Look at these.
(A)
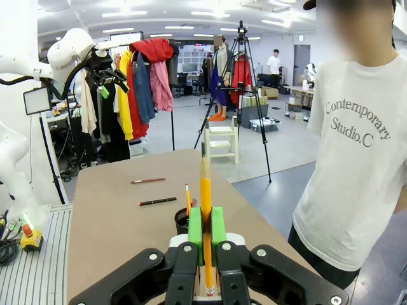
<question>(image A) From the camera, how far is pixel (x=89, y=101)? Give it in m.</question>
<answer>1.82</answer>
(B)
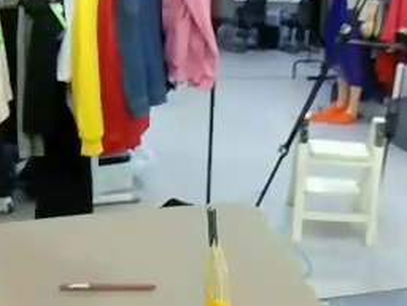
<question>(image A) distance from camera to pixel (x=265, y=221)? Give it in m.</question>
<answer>0.68</answer>
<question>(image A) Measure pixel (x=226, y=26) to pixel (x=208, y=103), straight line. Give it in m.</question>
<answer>2.29</answer>
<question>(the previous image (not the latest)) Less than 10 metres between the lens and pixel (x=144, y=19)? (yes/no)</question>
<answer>Yes.</answer>
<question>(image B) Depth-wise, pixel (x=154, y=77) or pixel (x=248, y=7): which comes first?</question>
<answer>pixel (x=154, y=77)</answer>
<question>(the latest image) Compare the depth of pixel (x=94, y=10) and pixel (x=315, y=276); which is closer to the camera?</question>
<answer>pixel (x=94, y=10)</answer>
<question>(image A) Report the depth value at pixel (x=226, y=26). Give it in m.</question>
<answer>5.64</answer>
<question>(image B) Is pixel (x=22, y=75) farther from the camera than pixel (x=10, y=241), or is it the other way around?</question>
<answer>pixel (x=22, y=75)</answer>
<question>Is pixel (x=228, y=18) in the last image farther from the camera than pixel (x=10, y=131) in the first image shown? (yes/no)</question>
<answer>Yes.</answer>
